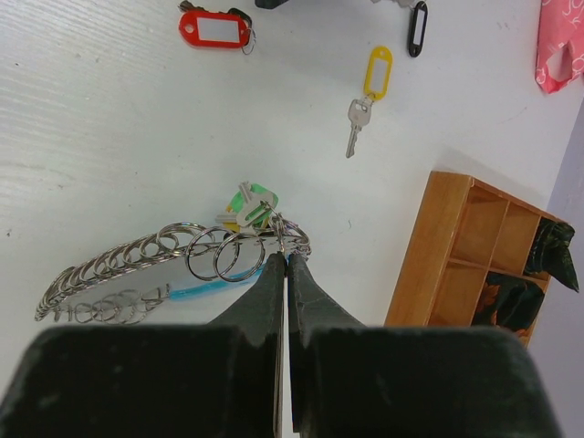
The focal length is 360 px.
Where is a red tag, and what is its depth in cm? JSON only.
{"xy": [203, 29], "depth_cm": 24.4}
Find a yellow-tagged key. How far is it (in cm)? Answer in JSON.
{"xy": [380, 59], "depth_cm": 32.5}
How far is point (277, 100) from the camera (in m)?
0.284
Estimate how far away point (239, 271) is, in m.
0.299
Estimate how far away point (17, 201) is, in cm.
21.2
